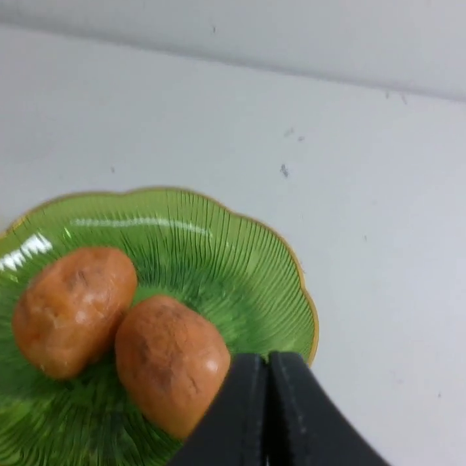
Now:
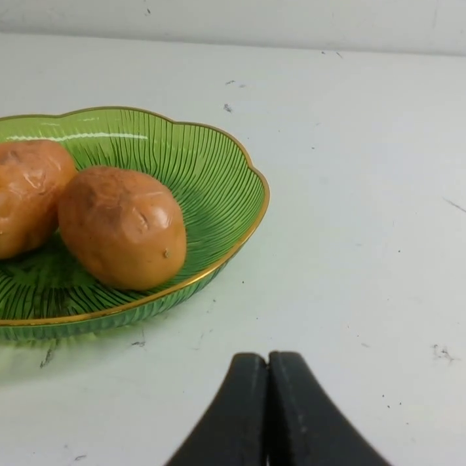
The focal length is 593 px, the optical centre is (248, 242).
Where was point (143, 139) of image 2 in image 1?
[200, 231]
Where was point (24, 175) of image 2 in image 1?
[90, 302]
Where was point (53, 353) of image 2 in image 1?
out of view
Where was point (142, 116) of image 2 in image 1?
[202, 204]
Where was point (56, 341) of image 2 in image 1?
out of view
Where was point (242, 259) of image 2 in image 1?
hidden
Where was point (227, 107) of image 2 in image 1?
[284, 169]
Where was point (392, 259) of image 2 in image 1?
[433, 399]
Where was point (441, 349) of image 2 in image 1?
out of view
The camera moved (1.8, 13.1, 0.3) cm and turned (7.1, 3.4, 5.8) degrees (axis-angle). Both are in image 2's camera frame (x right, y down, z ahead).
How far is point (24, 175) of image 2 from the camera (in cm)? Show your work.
Match in image 1: (90, 302)
Lens distortion: small
Corrected for the turn = (90, 302) rotated by (-7.1, -3.4, -5.8) degrees = (59, 398)
Parallax in y = 398 − 175 = 223 px
Pixels from centre = 398 − 242 = 156 px
Depth = (focal length × move down − pixels from centre × move ahead) ÷ parallax = (593 × 13.1 − 156 × 0.3) ÷ 223 = (7768.3 − 46.8) ÷ 223 = 7721.5 ÷ 223 = 34.6 cm
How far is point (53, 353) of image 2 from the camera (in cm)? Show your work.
Match in image 1: out of view, so can't triangulate
Depth by eye ≈ 31.2 cm
